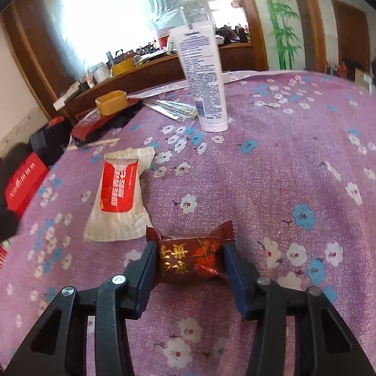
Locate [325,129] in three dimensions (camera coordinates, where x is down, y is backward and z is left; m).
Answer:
(-0.092, -0.197, -0.204)

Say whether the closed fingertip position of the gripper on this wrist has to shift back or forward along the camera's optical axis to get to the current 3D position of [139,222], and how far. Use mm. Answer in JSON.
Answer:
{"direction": "forward", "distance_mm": 41}

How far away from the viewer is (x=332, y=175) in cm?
13.2

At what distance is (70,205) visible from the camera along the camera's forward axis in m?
0.237

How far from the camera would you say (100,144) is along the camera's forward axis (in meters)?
0.340

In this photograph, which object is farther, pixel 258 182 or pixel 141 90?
pixel 141 90

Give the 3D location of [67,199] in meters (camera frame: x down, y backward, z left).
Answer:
(0.016, -0.250, 0.202)

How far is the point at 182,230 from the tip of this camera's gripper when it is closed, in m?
0.034

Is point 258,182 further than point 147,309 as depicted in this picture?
Yes

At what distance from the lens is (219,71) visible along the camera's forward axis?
0.182 metres

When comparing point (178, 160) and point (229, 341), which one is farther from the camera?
point (178, 160)

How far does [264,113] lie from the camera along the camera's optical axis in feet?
0.823

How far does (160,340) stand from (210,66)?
28.0 centimetres

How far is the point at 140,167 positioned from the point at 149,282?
13.5 cm

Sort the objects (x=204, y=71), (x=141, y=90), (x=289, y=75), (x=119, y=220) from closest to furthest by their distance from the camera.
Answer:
(x=119, y=220) < (x=204, y=71) < (x=289, y=75) < (x=141, y=90)

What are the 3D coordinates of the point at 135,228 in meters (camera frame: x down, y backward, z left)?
(0.039, -0.164, 0.052)

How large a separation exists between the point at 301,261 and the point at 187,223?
10.6 centimetres

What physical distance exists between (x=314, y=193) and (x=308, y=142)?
0.279ft

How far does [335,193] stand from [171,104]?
34.6cm

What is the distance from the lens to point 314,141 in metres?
0.187

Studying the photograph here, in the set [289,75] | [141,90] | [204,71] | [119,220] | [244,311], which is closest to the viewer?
[244,311]

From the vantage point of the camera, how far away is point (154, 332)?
10.2 cm

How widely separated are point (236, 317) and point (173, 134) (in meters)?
0.258

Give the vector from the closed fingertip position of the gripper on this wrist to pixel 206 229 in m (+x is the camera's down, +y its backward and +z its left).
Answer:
(-0.009, -0.025, -0.014)

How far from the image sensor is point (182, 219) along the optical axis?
0.166 metres

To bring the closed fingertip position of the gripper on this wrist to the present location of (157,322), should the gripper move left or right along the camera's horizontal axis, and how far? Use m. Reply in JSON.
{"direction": "left", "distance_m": 0.026}

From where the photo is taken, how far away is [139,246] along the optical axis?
15.9 centimetres
